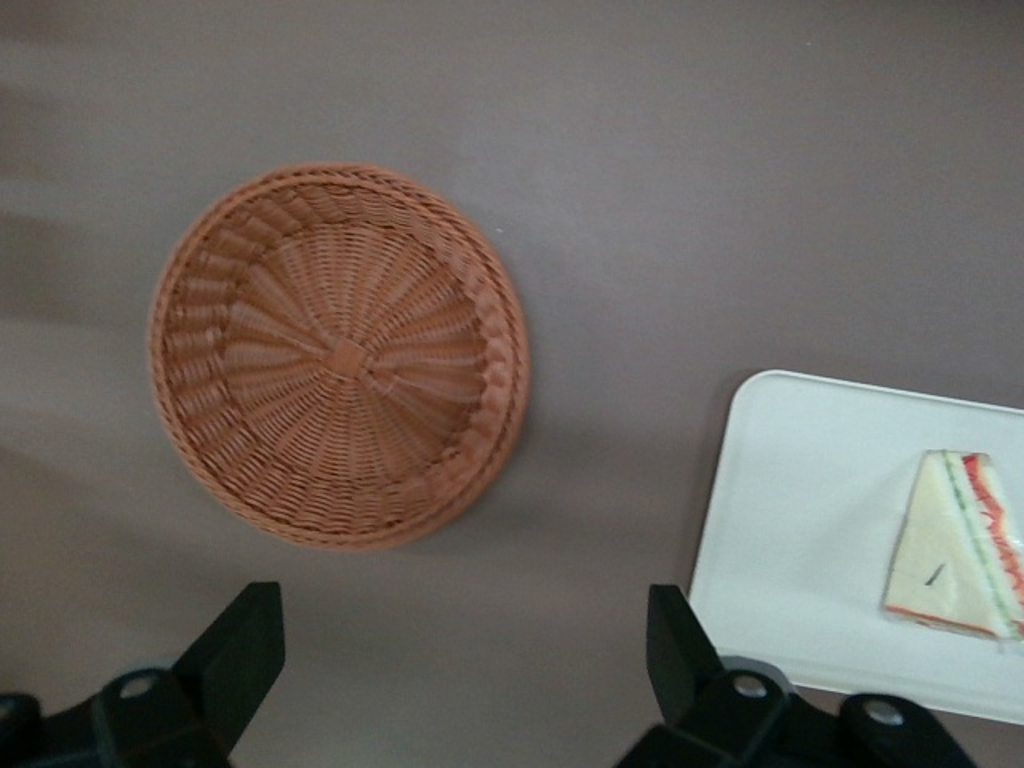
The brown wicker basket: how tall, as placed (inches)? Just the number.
2.4
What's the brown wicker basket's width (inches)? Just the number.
11.3
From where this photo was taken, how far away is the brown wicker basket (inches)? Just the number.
19.9
